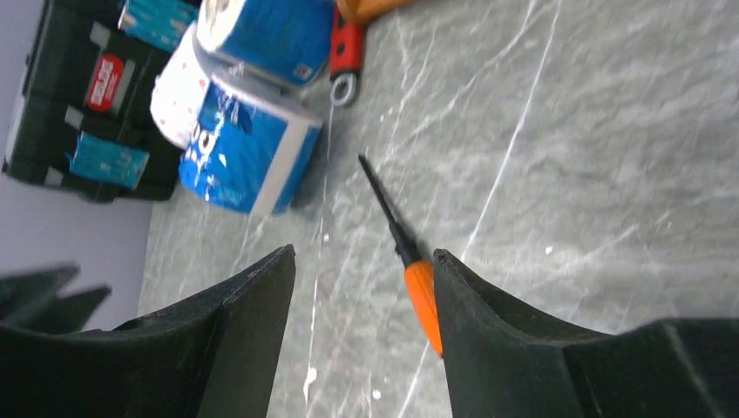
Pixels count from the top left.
To drag the white roll near column 178, row 95 toward the centre of the photo, which way should it be pulled, left or right?
right
Wedging a spacer between the white roll near column 178, row 95 and the screwdriver near column 419, row 269, should it be placed just right or left of the screwdriver near column 419, row 269 in the image?
left
